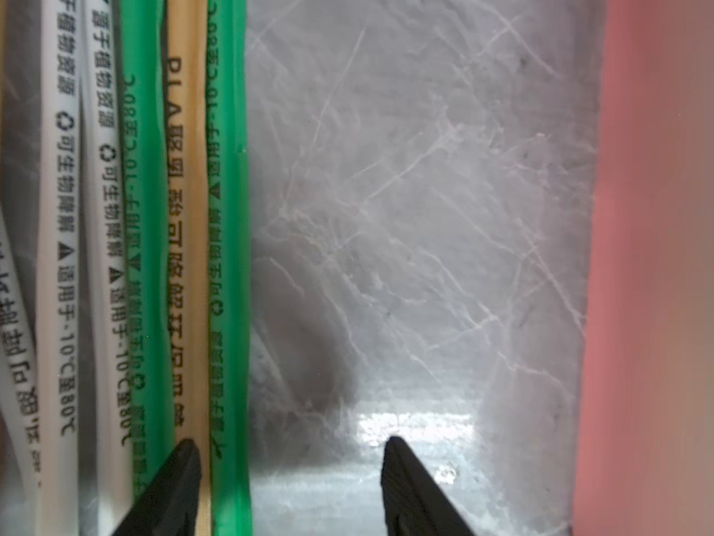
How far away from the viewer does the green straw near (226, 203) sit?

9.6 centimeters

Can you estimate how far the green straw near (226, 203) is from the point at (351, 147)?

3.8 centimeters

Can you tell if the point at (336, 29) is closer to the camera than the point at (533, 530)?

yes

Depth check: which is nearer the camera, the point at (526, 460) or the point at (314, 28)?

the point at (314, 28)

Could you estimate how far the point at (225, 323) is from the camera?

9.9 centimeters

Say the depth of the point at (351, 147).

10.6 centimeters

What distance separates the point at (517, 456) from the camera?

13.2 centimeters

